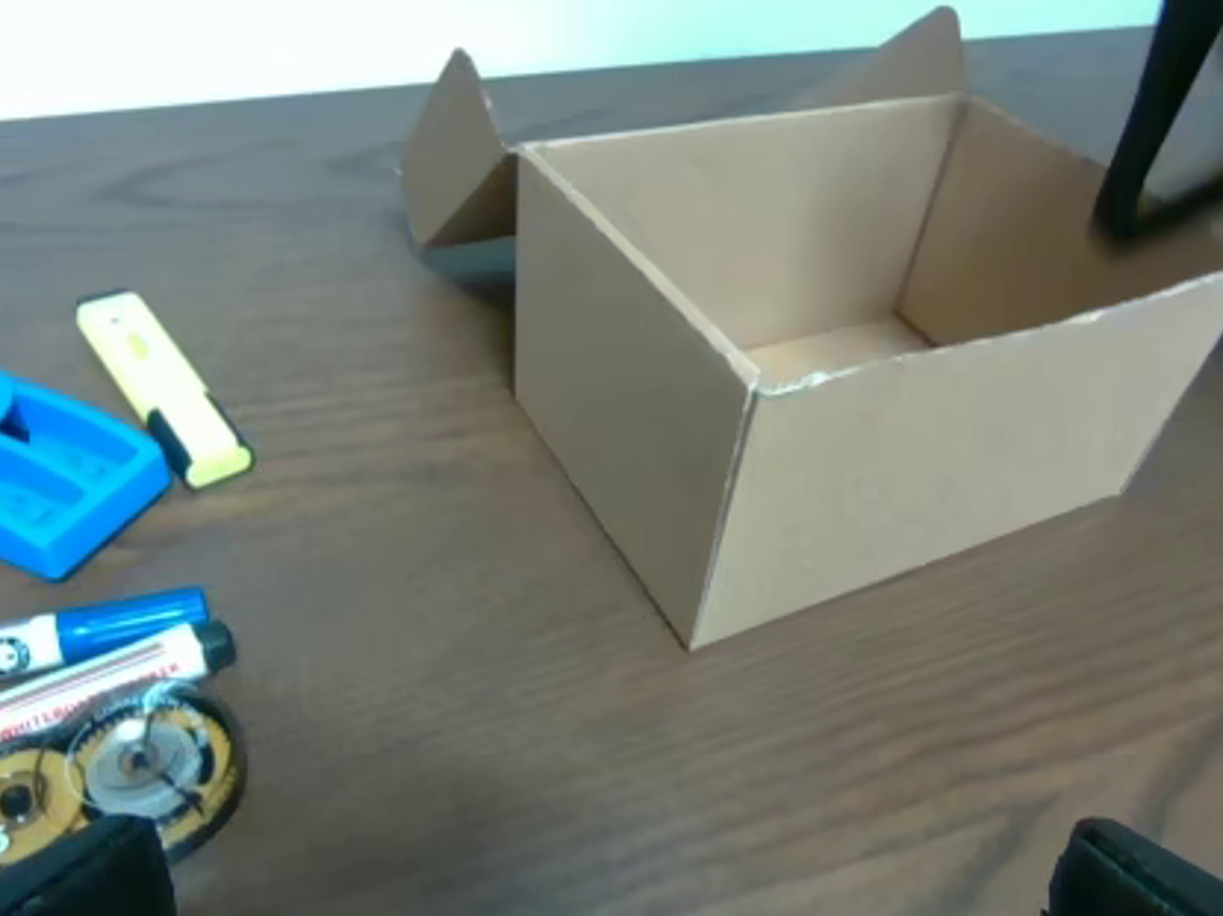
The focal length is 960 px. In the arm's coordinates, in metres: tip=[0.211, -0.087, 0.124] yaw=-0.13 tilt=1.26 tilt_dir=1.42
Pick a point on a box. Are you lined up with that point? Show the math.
Box: at (944, 399)
Going straight down, the gripper lands: below the image
Gap right in the image ≈ 0.095 m
Gap up in the image ≈ 0.162 m
Image right, in the arm's axes = (cos(yaw), sin(yaw)) = (cos(-0.13), sin(-0.13)) = (0.992, -0.130)
Image up, in the arm's axes = (-sin(yaw), cos(yaw)) = (0.130, 0.992)
Move = gap right × image right + gap up × image up = 0.095 × (0.992, -0.130) + 0.162 × (0.130, 0.992) = (0.115, 0.148) m
Target = tip + move = (0.211, -0.087) + (0.115, 0.148) = (0.326, 0.061) m
Distance to move = √(0.115² + 0.148²) = 0.187 m
Lined up (within 0.02 m)? 0.187 ≥ 0.02, so no
